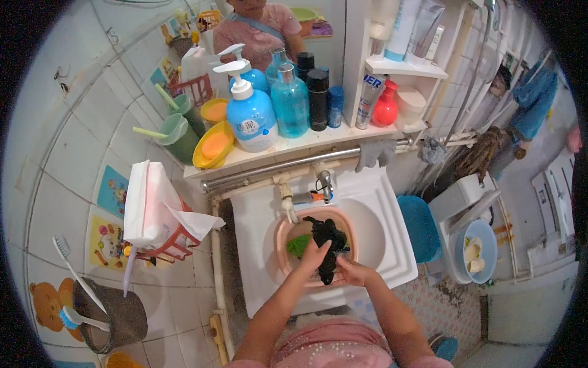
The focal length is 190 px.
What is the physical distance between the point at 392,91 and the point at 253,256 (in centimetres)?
62.3

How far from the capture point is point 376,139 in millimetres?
451

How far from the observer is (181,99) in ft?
1.14

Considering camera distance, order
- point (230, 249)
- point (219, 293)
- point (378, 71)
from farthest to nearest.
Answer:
point (230, 249) > point (219, 293) > point (378, 71)

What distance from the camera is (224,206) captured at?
2.039 ft

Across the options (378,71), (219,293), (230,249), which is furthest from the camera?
(230,249)

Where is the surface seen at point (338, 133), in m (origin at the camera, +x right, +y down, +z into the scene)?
(0.097, -0.111, 0.404)

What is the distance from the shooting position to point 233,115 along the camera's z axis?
0.31 metres

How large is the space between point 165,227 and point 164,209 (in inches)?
0.89

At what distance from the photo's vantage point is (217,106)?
43.2cm

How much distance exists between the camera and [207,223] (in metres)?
0.24

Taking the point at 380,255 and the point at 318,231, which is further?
the point at 380,255

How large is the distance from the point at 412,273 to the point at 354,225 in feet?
0.94

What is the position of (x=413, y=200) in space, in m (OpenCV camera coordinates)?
(0.770, 0.094, 1.057)

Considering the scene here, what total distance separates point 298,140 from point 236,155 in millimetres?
138

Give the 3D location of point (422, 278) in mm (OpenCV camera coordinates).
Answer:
(976, 696, 1081)

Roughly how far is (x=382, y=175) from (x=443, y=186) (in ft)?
2.00

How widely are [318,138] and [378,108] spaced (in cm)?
15.1

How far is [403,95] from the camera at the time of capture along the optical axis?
13.93 inches

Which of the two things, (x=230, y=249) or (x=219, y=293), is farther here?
(x=230, y=249)

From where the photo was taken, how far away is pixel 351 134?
0.40m

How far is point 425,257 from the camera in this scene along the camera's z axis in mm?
1074
